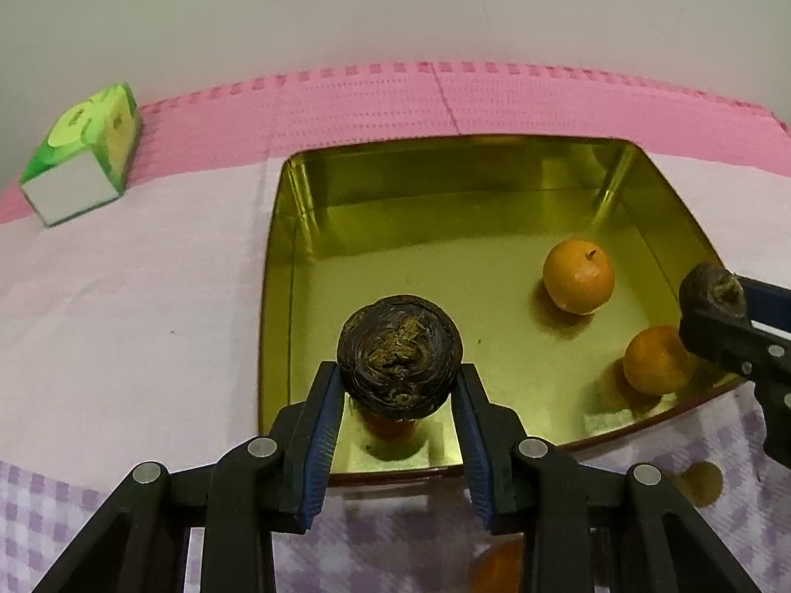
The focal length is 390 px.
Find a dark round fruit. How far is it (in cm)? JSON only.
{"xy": [400, 360], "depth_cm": 10.6}
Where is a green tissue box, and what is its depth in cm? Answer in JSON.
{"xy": [82, 155], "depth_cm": 22.9}
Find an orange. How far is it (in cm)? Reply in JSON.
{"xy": [498, 581], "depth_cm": 10.4}
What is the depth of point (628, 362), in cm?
16.5
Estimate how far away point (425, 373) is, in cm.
10.6
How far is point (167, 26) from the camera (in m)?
0.307
